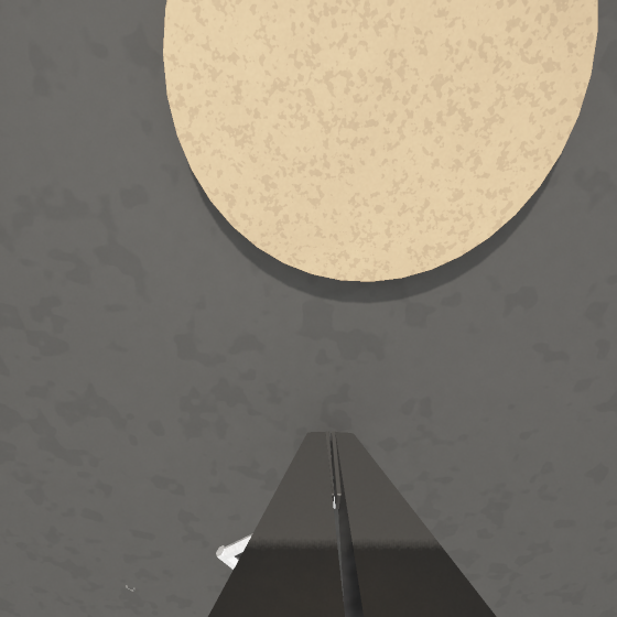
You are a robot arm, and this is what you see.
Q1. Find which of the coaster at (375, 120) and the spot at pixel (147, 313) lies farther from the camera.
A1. The spot at pixel (147, 313).

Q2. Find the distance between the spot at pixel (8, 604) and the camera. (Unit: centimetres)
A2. About 16.8 centimetres.

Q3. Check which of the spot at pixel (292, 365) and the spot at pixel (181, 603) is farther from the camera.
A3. The spot at pixel (181, 603).

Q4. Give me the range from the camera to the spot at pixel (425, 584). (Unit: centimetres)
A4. About 7.1 centimetres.

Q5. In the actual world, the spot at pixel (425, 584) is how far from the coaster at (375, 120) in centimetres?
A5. About 8.9 centimetres.

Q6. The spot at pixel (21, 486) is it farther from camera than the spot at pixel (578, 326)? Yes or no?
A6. Yes.

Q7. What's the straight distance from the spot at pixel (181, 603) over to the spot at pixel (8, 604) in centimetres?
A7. About 7.3 centimetres.

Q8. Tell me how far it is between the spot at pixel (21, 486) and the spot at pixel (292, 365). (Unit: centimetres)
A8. About 10.7 centimetres.

